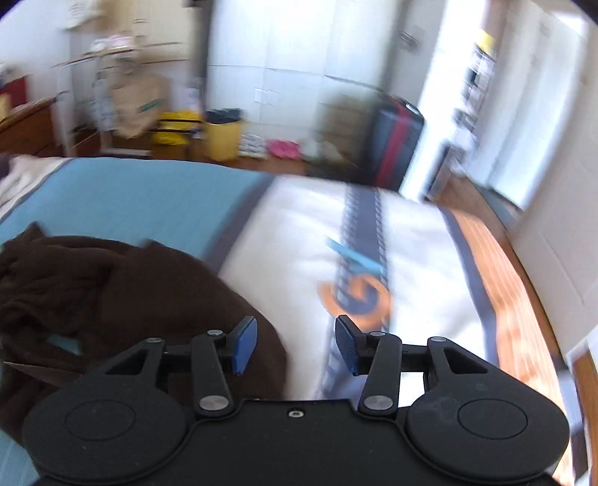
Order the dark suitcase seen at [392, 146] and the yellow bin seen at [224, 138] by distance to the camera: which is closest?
the dark suitcase
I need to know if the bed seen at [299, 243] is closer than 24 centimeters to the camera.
nope
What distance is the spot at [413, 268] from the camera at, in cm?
34.8 centimeters
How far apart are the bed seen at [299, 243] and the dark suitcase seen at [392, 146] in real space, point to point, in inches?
31.0 inches
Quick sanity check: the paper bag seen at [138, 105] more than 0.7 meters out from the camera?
yep
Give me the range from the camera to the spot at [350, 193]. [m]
0.471 meters
